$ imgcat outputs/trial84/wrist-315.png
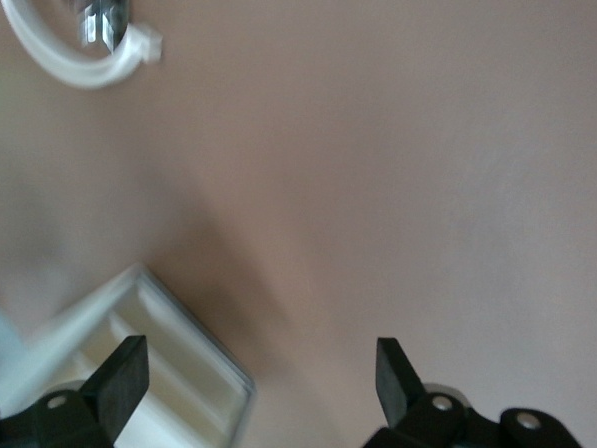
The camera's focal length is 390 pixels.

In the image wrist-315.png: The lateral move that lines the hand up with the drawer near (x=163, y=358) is 7 inches to the left.
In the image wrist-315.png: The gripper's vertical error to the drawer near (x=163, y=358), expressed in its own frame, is 7 inches down.
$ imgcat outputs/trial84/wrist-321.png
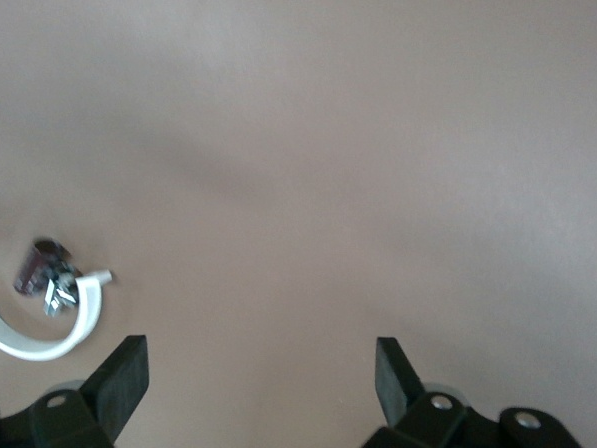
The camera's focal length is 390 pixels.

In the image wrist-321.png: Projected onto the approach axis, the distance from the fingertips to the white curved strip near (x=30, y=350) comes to 11 inches.
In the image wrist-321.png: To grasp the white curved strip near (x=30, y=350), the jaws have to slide left.
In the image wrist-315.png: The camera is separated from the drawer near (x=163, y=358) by 22 inches.
